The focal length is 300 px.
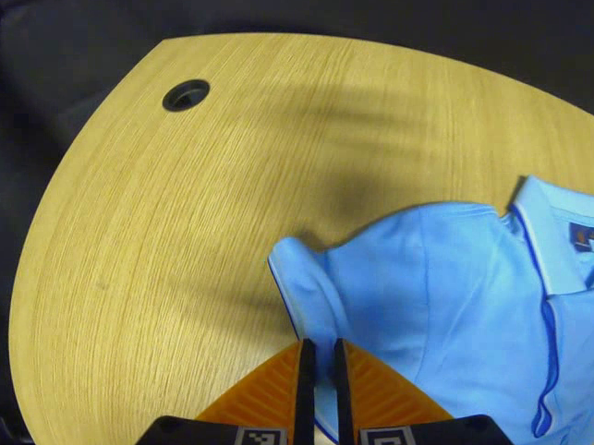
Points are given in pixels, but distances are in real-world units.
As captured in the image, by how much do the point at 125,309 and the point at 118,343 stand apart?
3.8cm

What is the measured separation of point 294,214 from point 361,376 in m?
0.16

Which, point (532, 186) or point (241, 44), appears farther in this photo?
point (241, 44)

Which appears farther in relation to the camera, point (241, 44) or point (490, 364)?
point (241, 44)

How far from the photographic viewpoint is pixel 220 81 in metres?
0.31

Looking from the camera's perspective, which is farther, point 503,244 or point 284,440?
point 503,244

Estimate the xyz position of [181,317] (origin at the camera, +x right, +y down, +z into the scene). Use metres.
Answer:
(-0.095, 0.086, 0.217)

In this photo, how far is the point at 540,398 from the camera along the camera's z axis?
13.9 cm

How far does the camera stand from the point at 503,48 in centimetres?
24.8

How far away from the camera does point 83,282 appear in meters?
0.24

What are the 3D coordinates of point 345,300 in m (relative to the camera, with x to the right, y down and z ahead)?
(0.033, 0.061, 0.194)

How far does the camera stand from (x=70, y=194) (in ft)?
0.91

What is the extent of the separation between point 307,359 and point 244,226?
143 millimetres

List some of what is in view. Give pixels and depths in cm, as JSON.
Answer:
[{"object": "wooden table", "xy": [148, 260], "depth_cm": 23.7}]

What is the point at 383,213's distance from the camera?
232mm

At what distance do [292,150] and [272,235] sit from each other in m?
0.09

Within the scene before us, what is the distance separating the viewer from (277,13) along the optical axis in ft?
0.99

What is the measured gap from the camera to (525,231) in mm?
194
